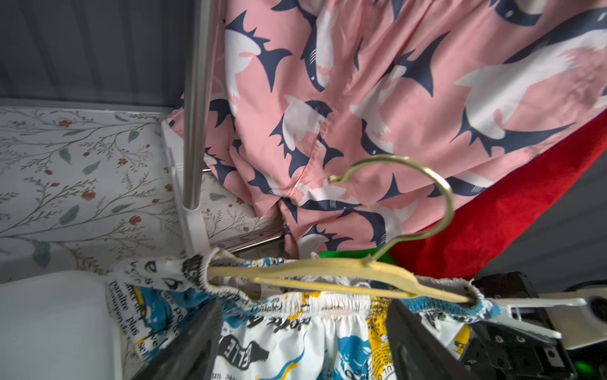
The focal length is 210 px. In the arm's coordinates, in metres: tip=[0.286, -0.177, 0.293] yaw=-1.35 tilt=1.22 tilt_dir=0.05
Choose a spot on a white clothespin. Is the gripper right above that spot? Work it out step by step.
White clothespin: pixel (506, 304)
Going straight down, the gripper lands at: (239, 349)
Gap right in the picture ≈ 0.240 m
Gap up in the picture ≈ 0.034 m
Picture right, in the arm's axes = (cos(yaw), sin(yaw)) = (cos(-1.35), sin(-1.35)) = (0.219, -0.976)
Picture up, in the arm's axes = (-sin(yaw), cos(yaw)) = (0.976, 0.219)
Move = gap right * picture right + gap up * picture up = 0.240 * (0.219, -0.976) + 0.034 * (0.976, 0.219) = (0.086, -0.227) m
New position = tip + move = (0.286, -0.177) + (0.086, -0.227) = (0.372, -0.404) m
Distance to move = sqrt(0.086^2 + (-0.227)^2) = 0.243 m
Lined up (within 0.02 m)? 0.243 >= 0.02, so no
